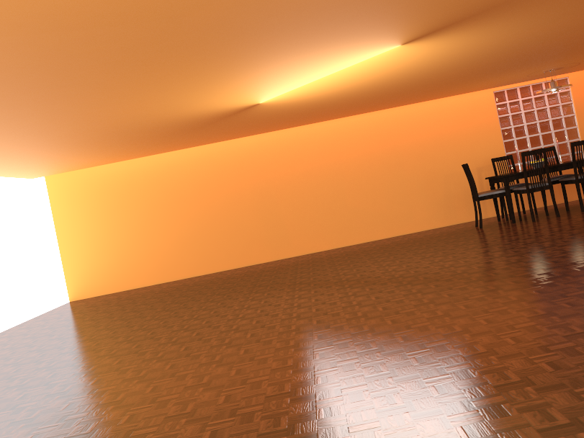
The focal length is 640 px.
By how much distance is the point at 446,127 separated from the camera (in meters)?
8.77

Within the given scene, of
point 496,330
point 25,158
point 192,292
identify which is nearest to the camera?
point 496,330

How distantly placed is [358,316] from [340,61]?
193cm

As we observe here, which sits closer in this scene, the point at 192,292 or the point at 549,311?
the point at 549,311

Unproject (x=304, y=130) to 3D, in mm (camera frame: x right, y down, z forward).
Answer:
(170, -1224, 8812)

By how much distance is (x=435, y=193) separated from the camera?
880cm

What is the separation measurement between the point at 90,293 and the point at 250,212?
2.47 m

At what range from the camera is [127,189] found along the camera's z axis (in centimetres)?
890

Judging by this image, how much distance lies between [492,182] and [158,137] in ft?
13.5

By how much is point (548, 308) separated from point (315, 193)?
5.83 metres

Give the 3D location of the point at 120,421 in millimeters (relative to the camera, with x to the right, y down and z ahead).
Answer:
(-726, 856, 2774)

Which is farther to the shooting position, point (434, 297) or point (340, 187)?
point (340, 187)

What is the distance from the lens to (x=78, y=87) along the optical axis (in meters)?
3.96

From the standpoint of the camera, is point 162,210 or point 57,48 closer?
point 57,48

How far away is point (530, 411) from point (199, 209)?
7.26m

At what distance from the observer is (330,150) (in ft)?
28.9

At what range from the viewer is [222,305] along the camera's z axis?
18.4 ft

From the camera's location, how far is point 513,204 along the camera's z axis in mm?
8782

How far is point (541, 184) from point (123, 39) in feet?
17.9

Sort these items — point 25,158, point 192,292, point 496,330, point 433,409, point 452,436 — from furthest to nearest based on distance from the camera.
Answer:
point 192,292 → point 25,158 → point 496,330 → point 433,409 → point 452,436

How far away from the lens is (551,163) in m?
8.24

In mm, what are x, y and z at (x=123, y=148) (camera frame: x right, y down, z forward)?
(-1894, -792, 7242)

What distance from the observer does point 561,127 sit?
8.76 meters
